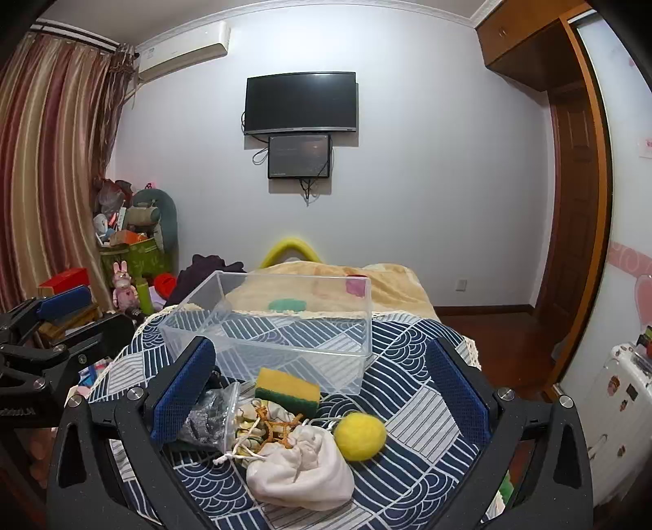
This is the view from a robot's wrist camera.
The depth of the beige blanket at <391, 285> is 876 mm.
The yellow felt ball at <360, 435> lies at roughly 188 mm from the camera.
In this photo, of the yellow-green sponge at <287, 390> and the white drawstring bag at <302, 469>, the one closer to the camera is the white drawstring bag.
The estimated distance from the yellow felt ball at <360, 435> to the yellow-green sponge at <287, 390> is 83 mm.
